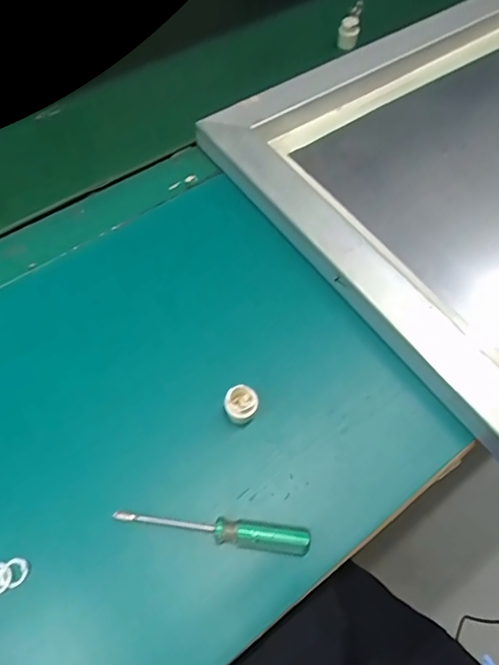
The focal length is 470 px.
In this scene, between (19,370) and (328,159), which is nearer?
(19,370)

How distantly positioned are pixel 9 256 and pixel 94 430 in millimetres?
158

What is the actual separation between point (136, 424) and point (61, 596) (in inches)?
5.10

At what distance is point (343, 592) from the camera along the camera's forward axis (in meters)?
0.400

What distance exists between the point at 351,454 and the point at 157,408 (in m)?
0.166

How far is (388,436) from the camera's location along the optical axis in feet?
1.232

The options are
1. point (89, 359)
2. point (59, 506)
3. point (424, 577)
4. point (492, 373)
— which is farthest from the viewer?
point (424, 577)

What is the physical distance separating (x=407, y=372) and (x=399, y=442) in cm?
6.1

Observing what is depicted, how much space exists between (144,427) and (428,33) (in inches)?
20.85

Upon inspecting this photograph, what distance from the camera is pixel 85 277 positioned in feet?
1.293

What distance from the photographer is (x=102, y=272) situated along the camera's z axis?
396 mm

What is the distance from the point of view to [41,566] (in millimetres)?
330

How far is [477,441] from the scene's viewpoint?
0.319 metres

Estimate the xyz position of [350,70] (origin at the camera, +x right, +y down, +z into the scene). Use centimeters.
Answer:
(11.0, -28.6, 51.4)

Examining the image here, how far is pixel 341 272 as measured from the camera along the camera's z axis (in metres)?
0.356

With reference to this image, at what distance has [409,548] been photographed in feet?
3.122

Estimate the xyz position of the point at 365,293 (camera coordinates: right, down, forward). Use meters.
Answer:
(0.085, -0.028, 0.345)

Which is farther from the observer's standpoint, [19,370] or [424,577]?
[424,577]

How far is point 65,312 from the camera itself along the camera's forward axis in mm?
391

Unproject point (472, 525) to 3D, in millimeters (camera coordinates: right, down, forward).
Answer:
(411, 356, 869)

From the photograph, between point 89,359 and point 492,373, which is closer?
point 492,373

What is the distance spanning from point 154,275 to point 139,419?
4.75 inches

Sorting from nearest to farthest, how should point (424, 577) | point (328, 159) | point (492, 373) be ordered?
1. point (492, 373)
2. point (328, 159)
3. point (424, 577)
